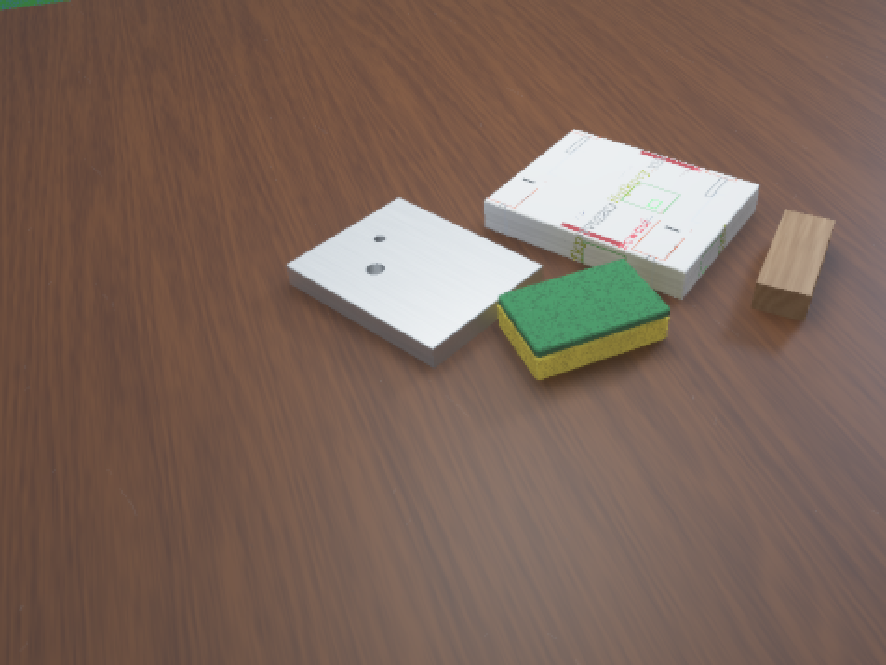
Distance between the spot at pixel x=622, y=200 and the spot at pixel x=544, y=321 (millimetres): 143
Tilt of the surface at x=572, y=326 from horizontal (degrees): 0
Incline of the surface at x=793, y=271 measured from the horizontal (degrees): 0
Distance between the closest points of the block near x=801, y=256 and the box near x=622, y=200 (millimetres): 26
